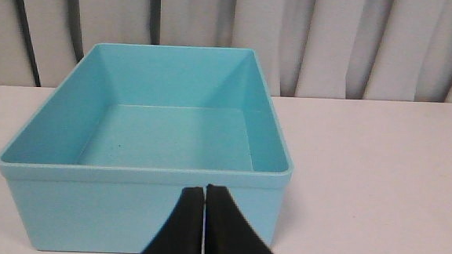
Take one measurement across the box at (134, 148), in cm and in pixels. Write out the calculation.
Physical size ≈ 23.4 cm
Opposite edges: (7, 145), (287, 153)
Size in the image = √((287 − 7)² + (153 − 145)²) = 280 px
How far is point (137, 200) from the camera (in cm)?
31.8
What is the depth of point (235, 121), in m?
0.58
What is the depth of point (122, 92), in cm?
60.1
